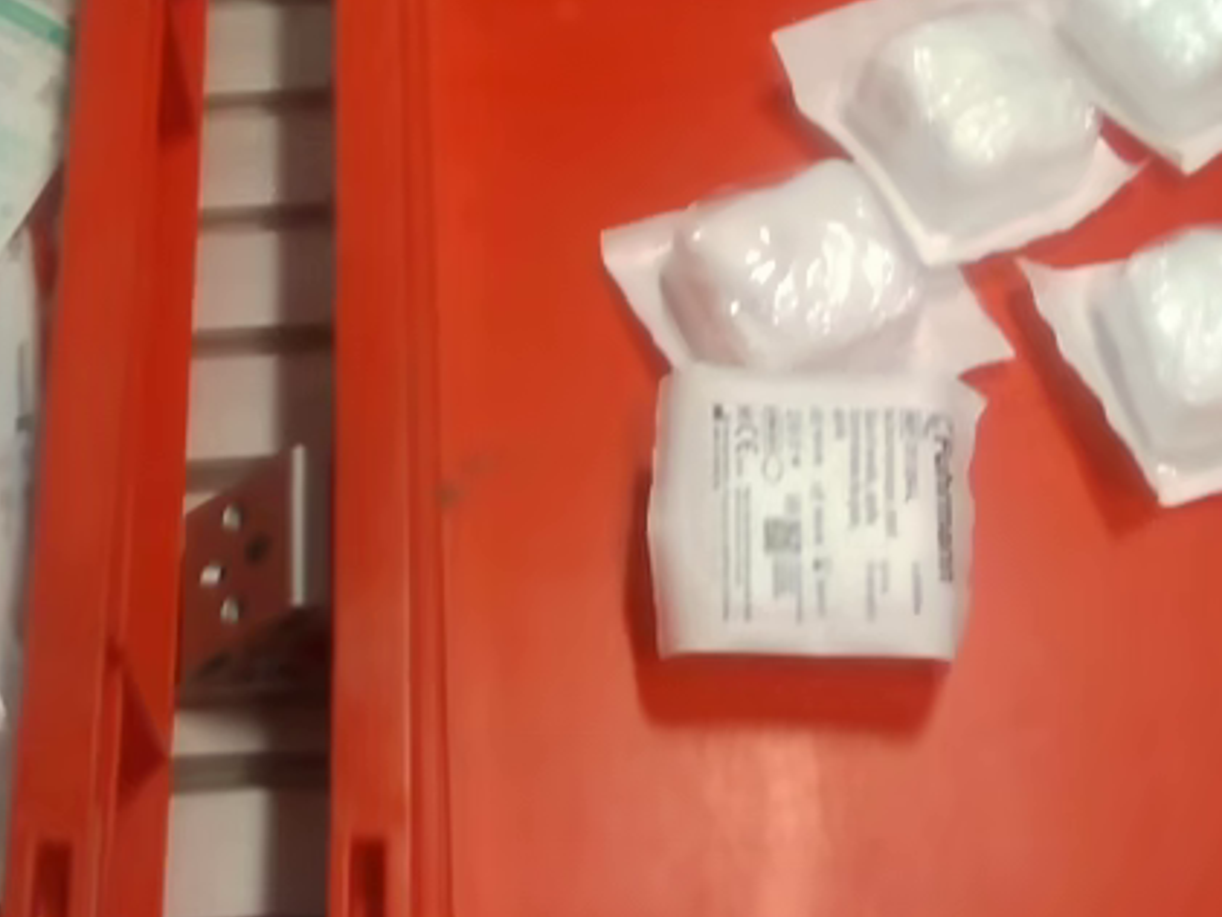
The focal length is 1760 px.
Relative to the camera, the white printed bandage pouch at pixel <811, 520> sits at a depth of 40 centimetres.
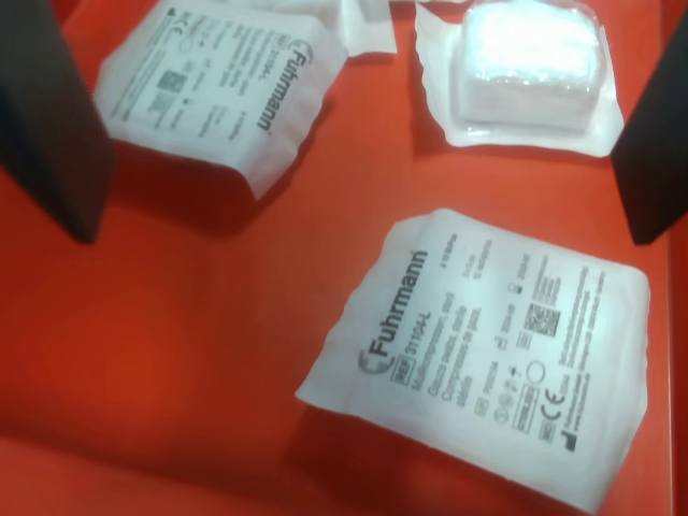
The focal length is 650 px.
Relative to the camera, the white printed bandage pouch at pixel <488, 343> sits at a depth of 18 centimetres.
